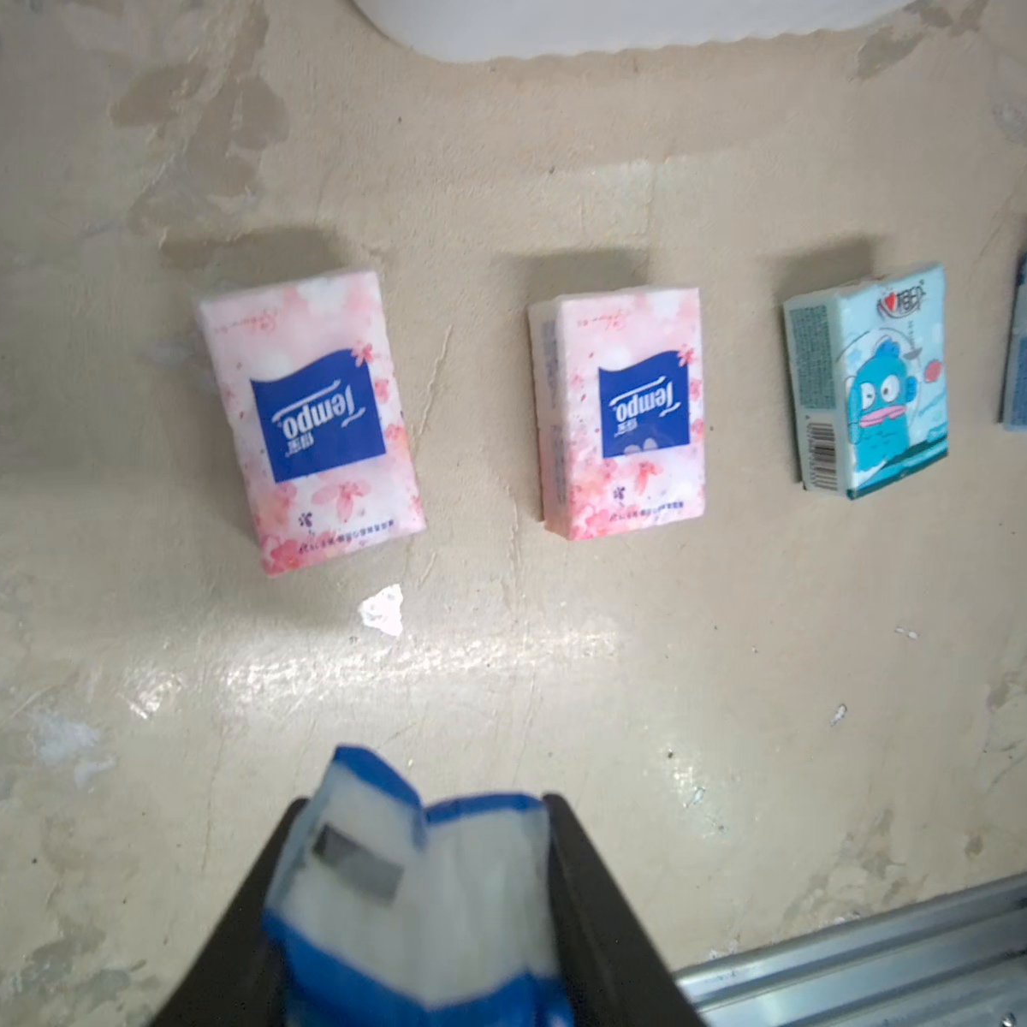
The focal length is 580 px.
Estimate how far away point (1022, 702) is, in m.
0.303
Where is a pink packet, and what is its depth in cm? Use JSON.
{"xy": [299, 336], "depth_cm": 15.4}
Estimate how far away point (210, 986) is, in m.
0.060
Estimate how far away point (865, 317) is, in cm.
20.3
